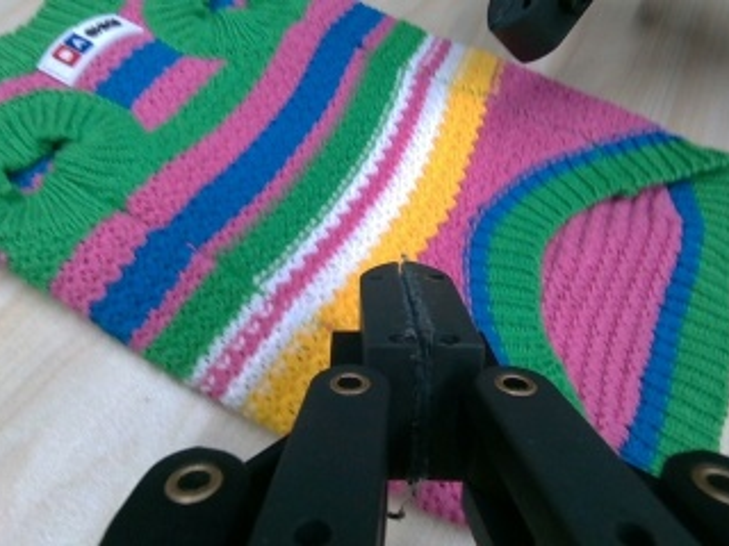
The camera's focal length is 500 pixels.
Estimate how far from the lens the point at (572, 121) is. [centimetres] approx. 19.2 cm
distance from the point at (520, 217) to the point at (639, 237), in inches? approx. 1.6 in
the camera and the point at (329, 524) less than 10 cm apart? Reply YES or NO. YES
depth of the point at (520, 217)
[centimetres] approx. 16.5 cm
